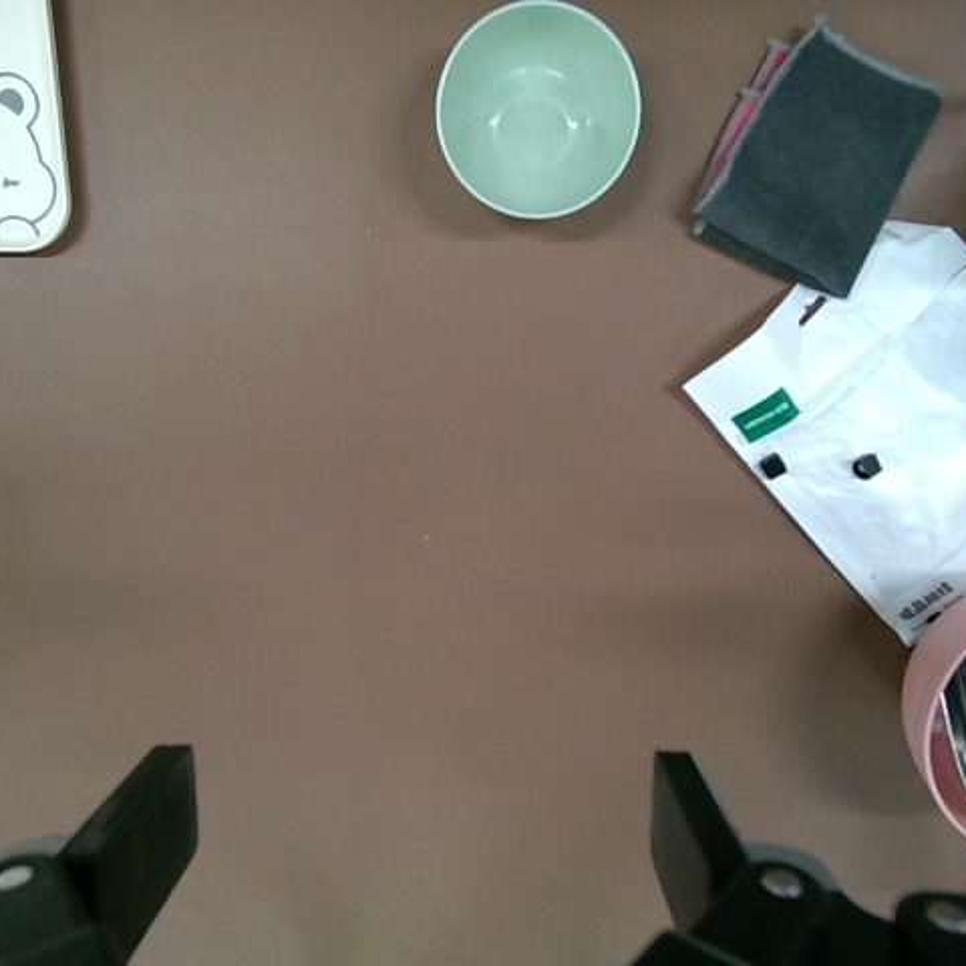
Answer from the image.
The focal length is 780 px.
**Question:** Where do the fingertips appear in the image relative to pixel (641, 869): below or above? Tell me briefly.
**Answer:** In the image, the fingertips are above pixel (641, 869).

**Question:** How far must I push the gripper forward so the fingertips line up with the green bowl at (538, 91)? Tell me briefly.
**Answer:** The gripper's remaining advance to be level with the green bowl at (538, 91) is 0.355 m.

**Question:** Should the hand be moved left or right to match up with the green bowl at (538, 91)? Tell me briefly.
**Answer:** Aligning the TCP with the green bowl at (538, 91) requires a shift to the right.

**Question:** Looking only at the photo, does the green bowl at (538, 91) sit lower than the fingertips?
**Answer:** No.

